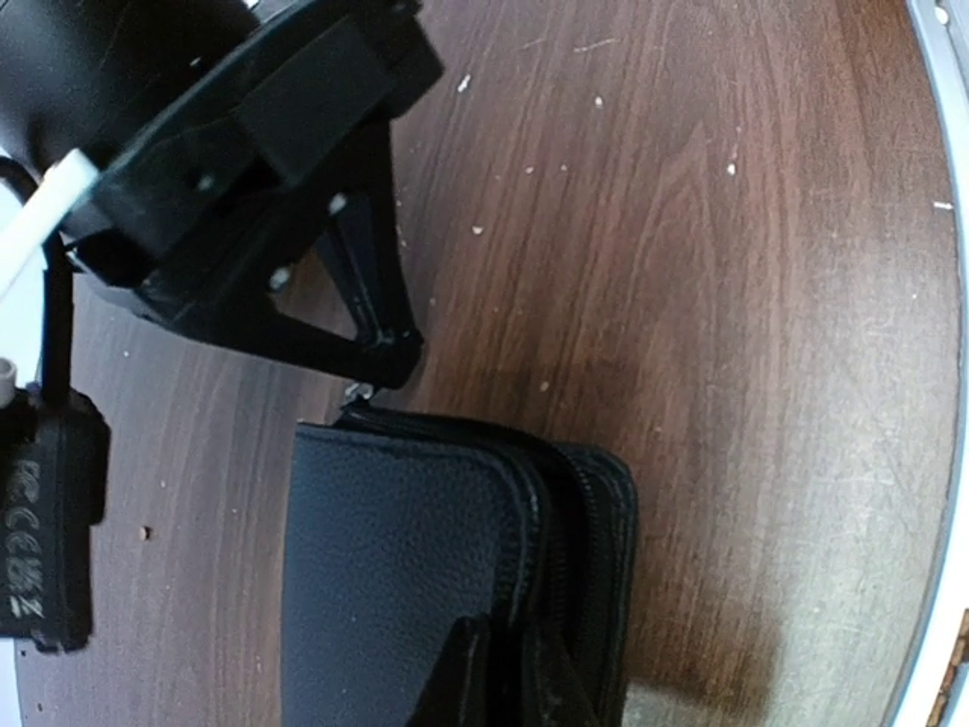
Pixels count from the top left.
Q1. In the approach direction, what's the distance between the fingertips and the black case at (459, 574)?
A1. approx. 1.1 centimetres

Q2. what's the in-plane offset to the black case at (459, 574) from the tool tip's line
A2. left by 0.9 centimetres / up by 0.9 centimetres

